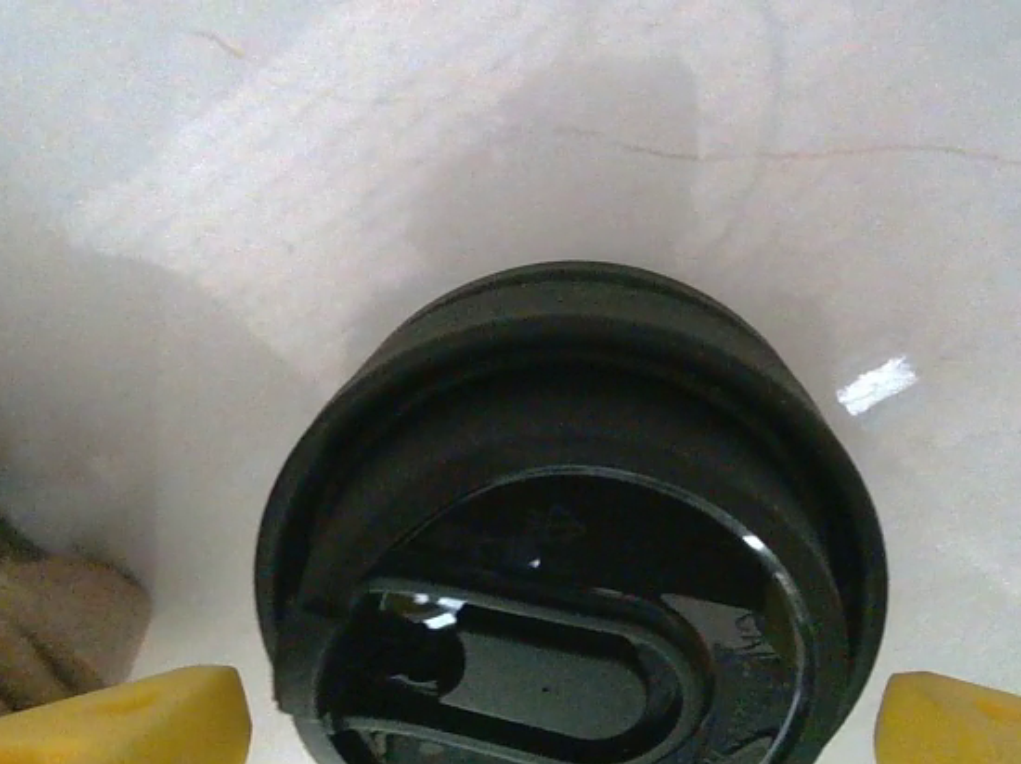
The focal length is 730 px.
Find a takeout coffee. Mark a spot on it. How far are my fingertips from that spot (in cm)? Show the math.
Where the fingertips would meet: pixel (563, 705), depth ≈ 9.4 cm
Takeout coffee: pixel (567, 566), depth ≈ 8.6 cm
Forward = object depth − fingertip depth = 8.6 − 9.4 = -0.8 cm
Right of the fingertips ≈ 0.0 cm
Down from the fingertips ≈ -1.9 cm
Straight-line distance = √(forward² + right² + down²) = √((-0.8)² + 0.0² + (-1.9)²) = 2.1 cm
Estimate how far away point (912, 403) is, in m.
0.120
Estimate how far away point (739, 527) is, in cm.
8.4
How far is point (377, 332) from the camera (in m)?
0.121
